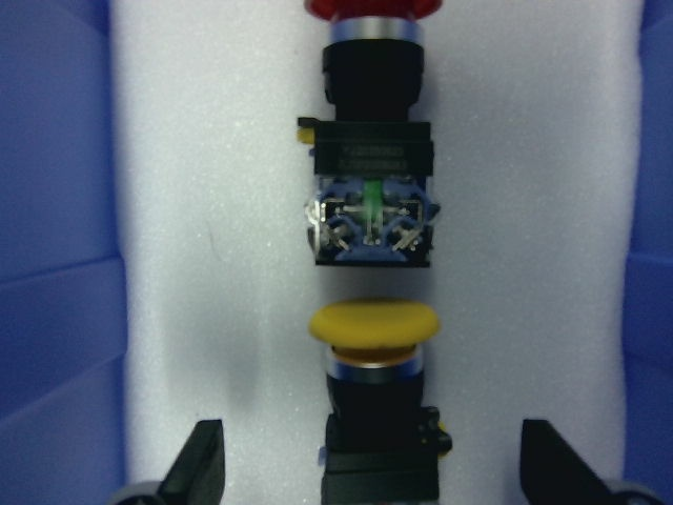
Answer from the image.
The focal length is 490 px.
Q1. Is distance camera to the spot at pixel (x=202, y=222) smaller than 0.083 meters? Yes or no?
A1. no

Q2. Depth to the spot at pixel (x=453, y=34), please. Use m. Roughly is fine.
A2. roughly 0.16 meters

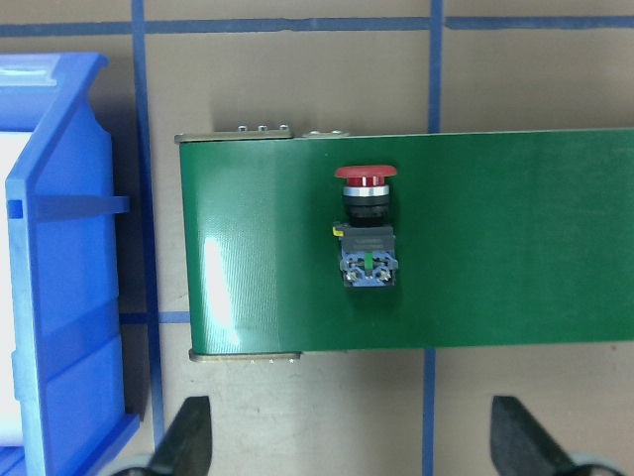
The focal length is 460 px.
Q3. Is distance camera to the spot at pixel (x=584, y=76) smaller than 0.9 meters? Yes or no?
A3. yes

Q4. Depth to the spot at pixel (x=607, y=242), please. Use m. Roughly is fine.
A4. roughly 0.32 meters

